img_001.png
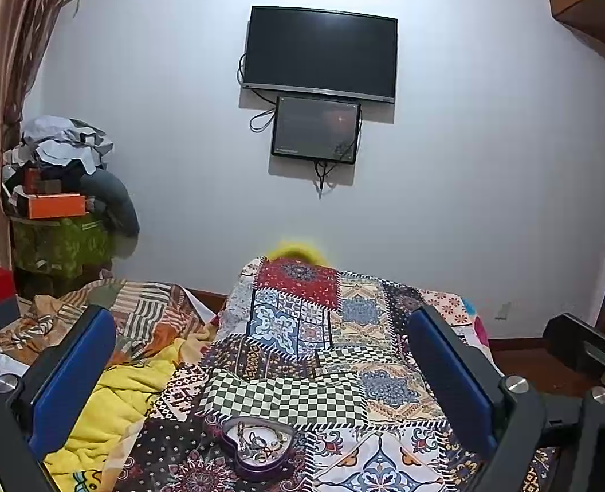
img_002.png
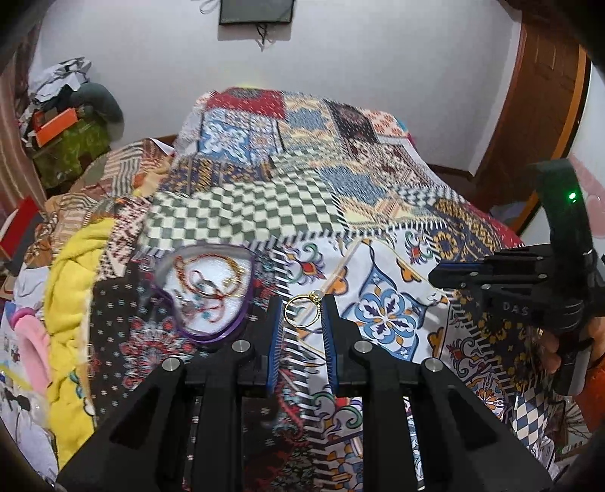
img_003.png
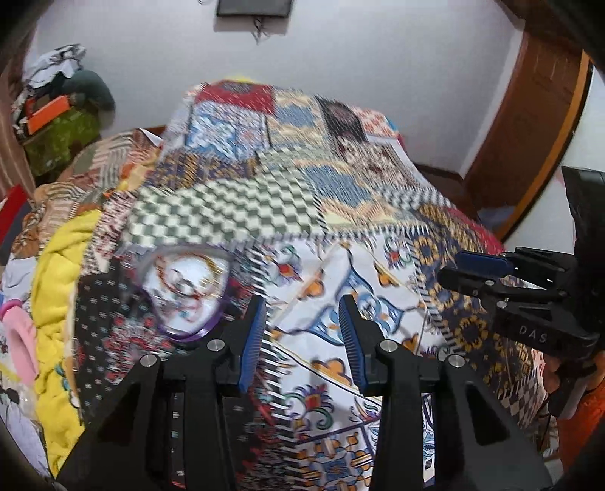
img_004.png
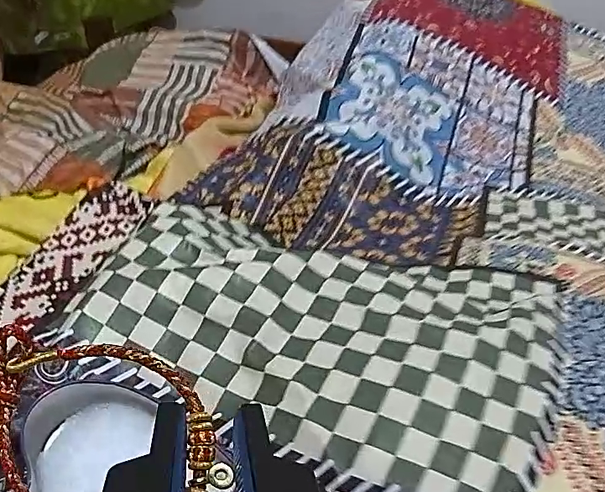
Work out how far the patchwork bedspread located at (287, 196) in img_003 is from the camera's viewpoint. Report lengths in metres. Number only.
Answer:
0.297
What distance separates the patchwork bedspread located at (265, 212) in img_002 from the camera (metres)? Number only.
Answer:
0.274
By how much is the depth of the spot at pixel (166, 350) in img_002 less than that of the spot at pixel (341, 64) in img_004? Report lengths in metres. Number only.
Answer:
0.351
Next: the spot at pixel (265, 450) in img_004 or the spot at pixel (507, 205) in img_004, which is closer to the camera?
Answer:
spot at pixel (265, 450) in img_004
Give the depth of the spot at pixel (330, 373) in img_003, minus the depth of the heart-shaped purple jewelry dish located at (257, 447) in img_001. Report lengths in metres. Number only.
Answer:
-0.233
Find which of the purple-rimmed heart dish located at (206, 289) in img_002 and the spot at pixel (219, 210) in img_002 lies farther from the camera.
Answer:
spot at pixel (219, 210) in img_002
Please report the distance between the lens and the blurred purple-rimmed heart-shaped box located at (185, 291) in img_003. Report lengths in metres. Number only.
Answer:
0.191
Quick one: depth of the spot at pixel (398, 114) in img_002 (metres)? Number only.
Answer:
1.399
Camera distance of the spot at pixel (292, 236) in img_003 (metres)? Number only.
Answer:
0.257
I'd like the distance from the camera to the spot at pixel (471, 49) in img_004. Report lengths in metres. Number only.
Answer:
0.539
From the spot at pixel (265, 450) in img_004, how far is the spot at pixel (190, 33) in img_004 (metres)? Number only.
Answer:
0.990
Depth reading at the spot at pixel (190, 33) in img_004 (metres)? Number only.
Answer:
0.949
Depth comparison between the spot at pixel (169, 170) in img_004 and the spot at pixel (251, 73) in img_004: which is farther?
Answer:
spot at pixel (251, 73) in img_004
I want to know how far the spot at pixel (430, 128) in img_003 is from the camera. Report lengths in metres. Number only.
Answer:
1.528
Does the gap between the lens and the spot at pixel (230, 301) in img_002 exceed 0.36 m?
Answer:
No.
